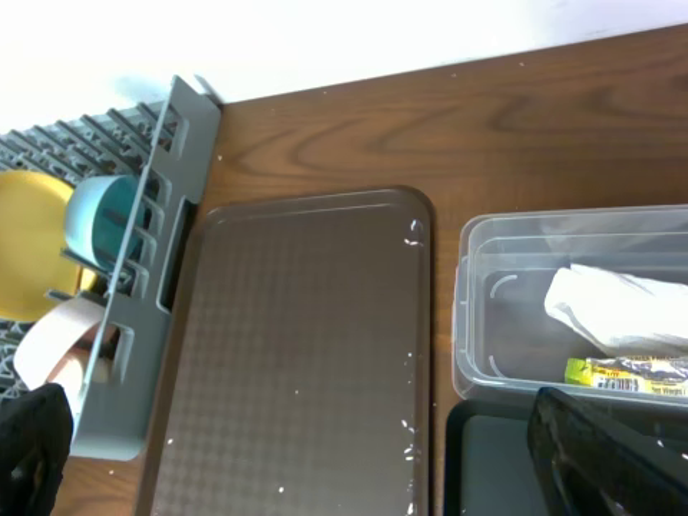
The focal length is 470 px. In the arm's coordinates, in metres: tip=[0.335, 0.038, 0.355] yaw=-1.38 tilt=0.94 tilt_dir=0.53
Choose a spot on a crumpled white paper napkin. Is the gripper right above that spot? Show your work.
Crumpled white paper napkin: at (642, 307)
Going straight down, the gripper lands at: (467, 463)
Error right in the image ≈ 0.150 m
Error up in the image ≈ 0.112 m
Image right, in the arm's axes = (cos(yaw), sin(yaw)) = (cos(-1.38), sin(-1.38)) = (0.190, -0.982)
Image up, in the arm's axes = (-sin(yaw), cos(yaw)) = (0.982, 0.190)
Move = error right × image right + error up × image up = 0.150 × (0.190, -0.982) + 0.112 × (0.982, 0.190) = (0.138, -0.126) m
Target = tip + move = (0.335, 0.038) + (0.138, -0.126) = (0.473, -0.088) m
Length of the move = √(0.138² + (-0.126)²) = 0.187 m
Lined up (within 0.02 m)? 0.187 ≥ 0.02, so no
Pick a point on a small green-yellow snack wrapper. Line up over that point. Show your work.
Small green-yellow snack wrapper: at (657, 376)
Going straight down, the gripper lands at: (467, 463)
Error right in the image ≈ 0.143 m
Error up in the image ≈ 0.057 m
Image right, in the arm's axes = (cos(yaw), sin(yaw)) = (cos(-1.38), sin(-1.38)) = (0.190, -0.982)
Image up, in the arm's axes = (-sin(yaw), cos(yaw)) = (0.982, 0.190)
Move = error right × image right + error up × image up = 0.143 × (0.190, -0.982) + 0.057 × (0.982, 0.190) = (0.083, -0.130) m
Target = tip + move = (0.335, 0.038) + (0.083, -0.130) = (0.418, -0.092) m
Length of the move = √(0.083² + (-0.130)²) = 0.154 m
Already lined up (within 0.02 m)? 0.154 ≥ 0.02, so no
